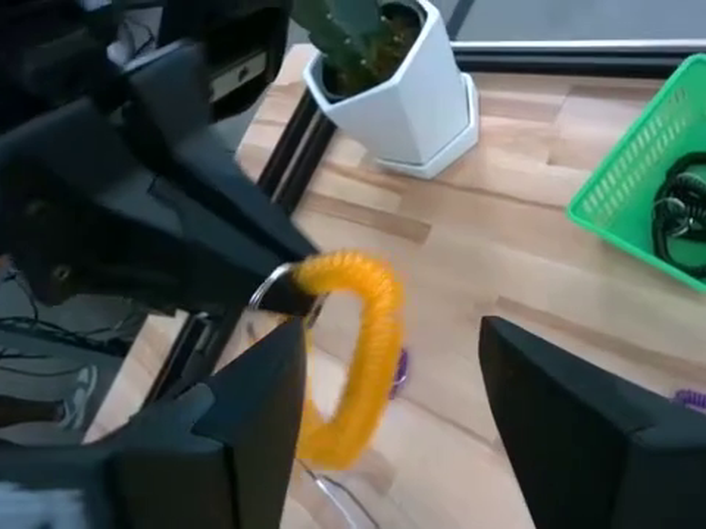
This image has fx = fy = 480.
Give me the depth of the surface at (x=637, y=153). Maybe 14.5 inches.
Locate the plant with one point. (x=394, y=74)
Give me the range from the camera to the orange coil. Close to 4.1 inches.
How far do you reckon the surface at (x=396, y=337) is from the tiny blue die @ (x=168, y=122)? I don't see the tiny blue die anywhere in the frame.
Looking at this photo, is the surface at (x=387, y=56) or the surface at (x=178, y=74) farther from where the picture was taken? The surface at (x=387, y=56) is further away.
